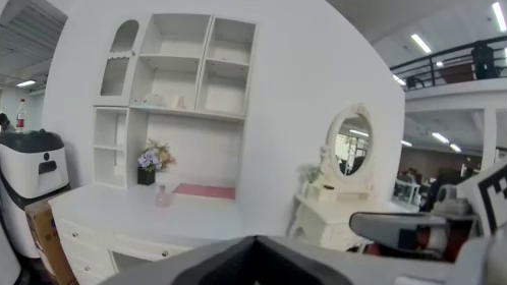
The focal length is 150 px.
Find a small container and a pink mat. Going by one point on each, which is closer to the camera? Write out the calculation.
Small container: at (162, 196), depth ≈ 69.7 cm
Pink mat: at (205, 192), depth ≈ 93.6 cm
Depths: 69.7 < 93.6
Closer to the camera: small container
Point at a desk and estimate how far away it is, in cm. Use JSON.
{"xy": [120, 209], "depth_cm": 58.7}
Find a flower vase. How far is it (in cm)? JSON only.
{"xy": [150, 169], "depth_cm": 86.8}
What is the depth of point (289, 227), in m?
1.250
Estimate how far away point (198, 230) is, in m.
0.576
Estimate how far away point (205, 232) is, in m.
0.572
